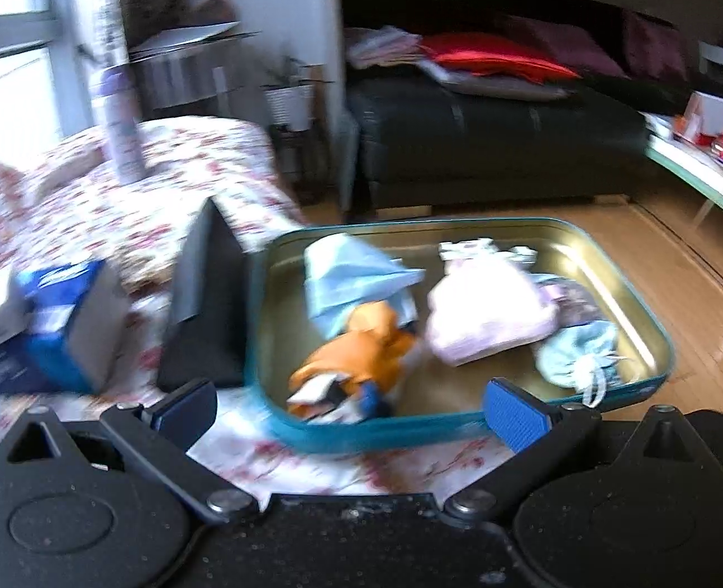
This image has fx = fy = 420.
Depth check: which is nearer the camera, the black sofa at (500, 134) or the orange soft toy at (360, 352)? It's the orange soft toy.
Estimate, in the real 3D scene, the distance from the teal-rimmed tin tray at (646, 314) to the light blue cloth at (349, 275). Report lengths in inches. Around 9.2 in.
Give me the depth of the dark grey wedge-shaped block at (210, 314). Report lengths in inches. It's roughly 9.0 in from the lens.
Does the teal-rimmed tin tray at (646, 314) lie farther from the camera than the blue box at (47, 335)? Yes.
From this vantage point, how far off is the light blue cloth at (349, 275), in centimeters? I'd say 28.6 cm.
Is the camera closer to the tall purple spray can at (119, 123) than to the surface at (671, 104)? Yes.
